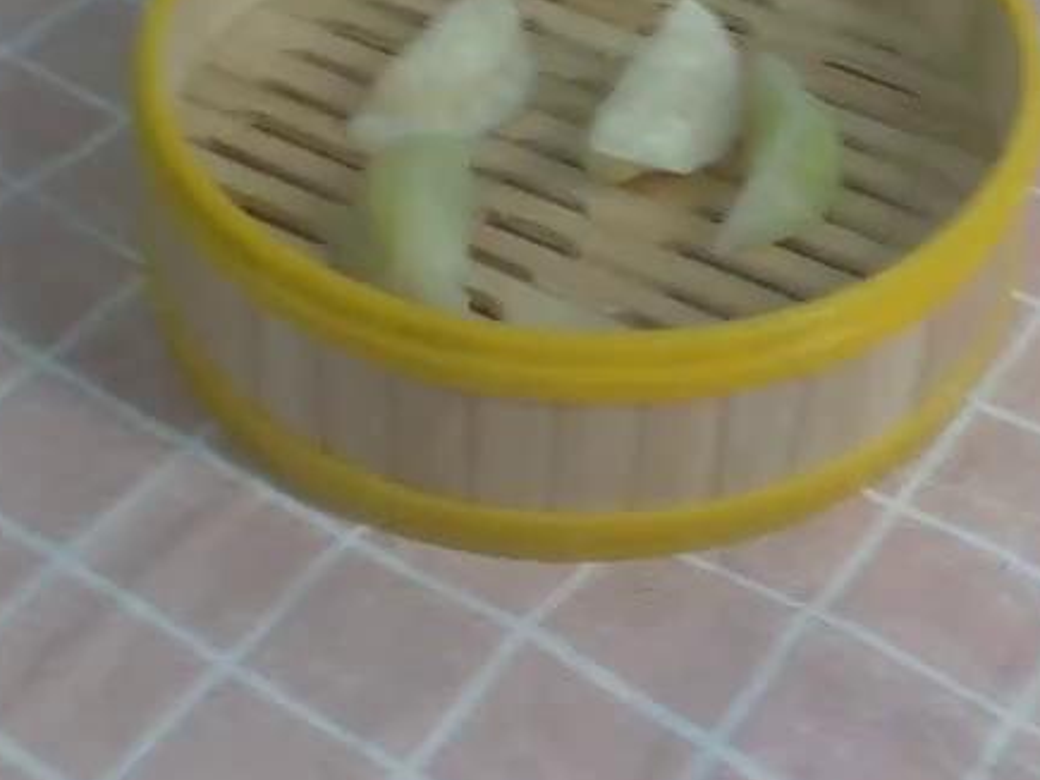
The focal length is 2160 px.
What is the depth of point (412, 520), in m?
0.486
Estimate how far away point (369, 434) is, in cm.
47.4
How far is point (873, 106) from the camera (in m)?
0.536
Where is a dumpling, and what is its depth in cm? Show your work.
Pixel: (457, 82)
Edges: (406, 45), (490, 130)
Span in pixels = √((490 − 406)² + (130 − 45)²) = 120 px
Physical span ≈ 2.9 cm
Depth = focal length × physical span / span in pixels = 2160 × 2.9 / 120 = 52.2 cm
